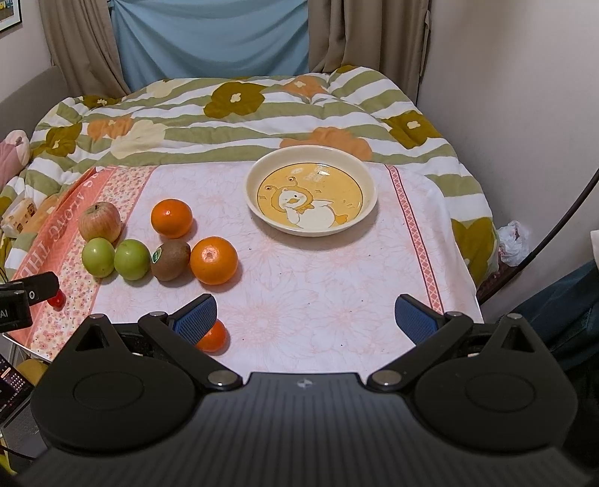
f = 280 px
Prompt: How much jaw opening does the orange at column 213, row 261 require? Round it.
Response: About 2 inches.

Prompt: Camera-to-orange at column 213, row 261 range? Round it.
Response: About 12 inches.

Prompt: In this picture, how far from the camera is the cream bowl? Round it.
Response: About 19 inches.

